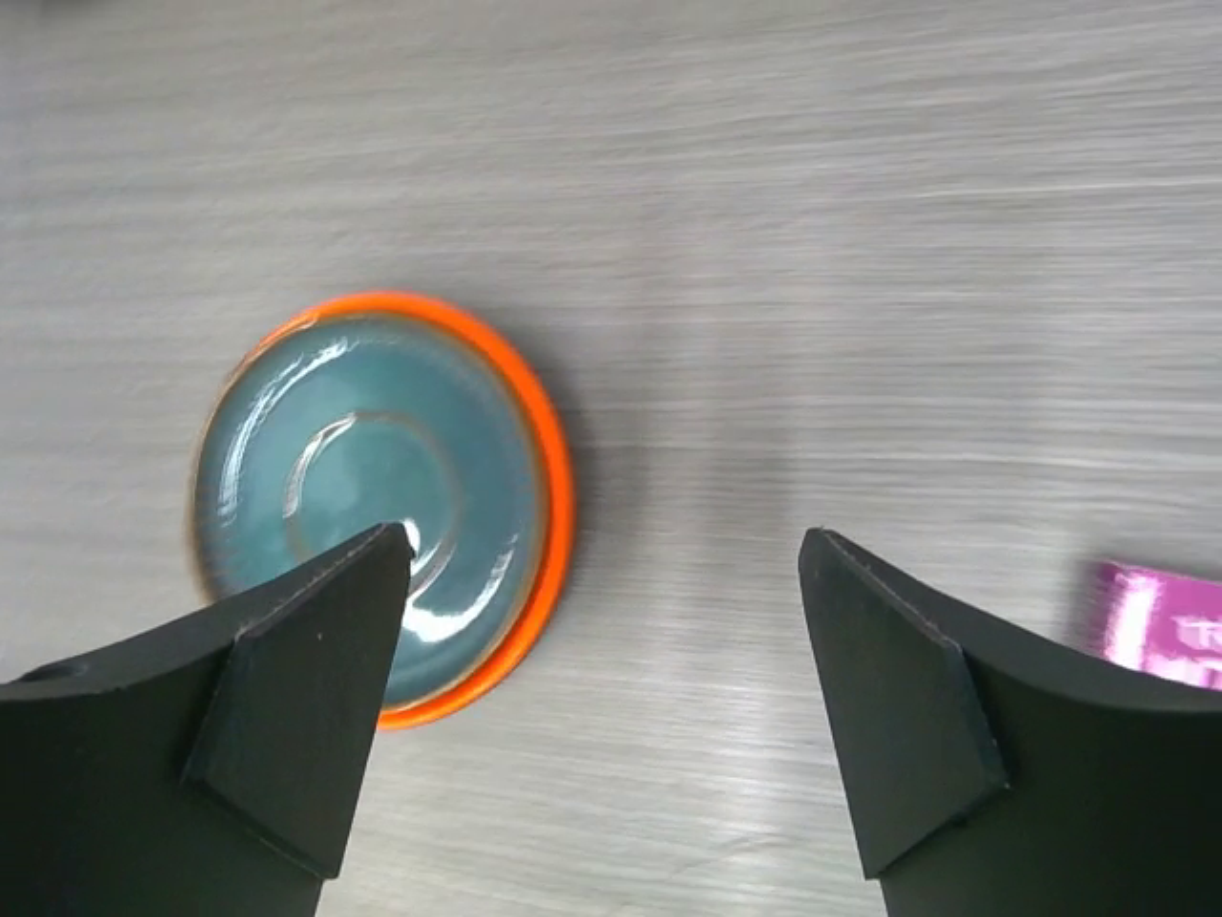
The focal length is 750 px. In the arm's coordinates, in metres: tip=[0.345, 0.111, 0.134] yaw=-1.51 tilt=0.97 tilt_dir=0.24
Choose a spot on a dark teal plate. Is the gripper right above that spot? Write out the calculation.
Dark teal plate: at (367, 421)
Going straight down, the gripper lands at: (689, 533)
Gap right in the picture ≈ -0.107 m
Gap up in the picture ≈ 0.038 m
Picture right, in the arm's axes = (cos(yaw), sin(yaw)) = (cos(-1.51), sin(-1.51)) = (0.061, -0.998)
Picture up, in the arm's axes = (-sin(yaw), cos(yaw)) = (0.998, 0.061)
Move = gap right × picture right + gap up × picture up = -0.107 × (0.061, -0.998) + 0.038 × (0.998, 0.061) = (0.031, 0.109) m
New position = tip + move = (0.345, 0.111) + (0.031, 0.109) = (0.376, 0.220) m
Length of the move = √(0.031² + 0.109²) = 0.113 m
Lined up (within 0.02 m)? 0.113 ≥ 0.02, so no
